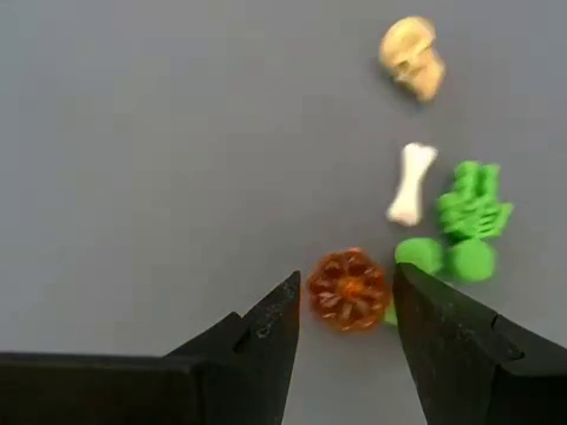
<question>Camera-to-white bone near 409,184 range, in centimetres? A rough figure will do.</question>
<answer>roughly 11 centimeters</answer>
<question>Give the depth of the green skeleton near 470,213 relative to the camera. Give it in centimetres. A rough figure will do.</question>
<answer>roughly 10 centimeters</answer>
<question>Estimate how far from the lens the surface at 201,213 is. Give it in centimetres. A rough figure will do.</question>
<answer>roughly 11 centimeters</answer>
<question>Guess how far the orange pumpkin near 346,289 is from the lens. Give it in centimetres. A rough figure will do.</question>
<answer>roughly 11 centimeters</answer>
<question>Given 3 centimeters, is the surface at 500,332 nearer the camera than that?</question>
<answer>no</answer>
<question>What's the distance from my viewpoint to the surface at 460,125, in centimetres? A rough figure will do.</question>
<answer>roughly 12 centimeters</answer>
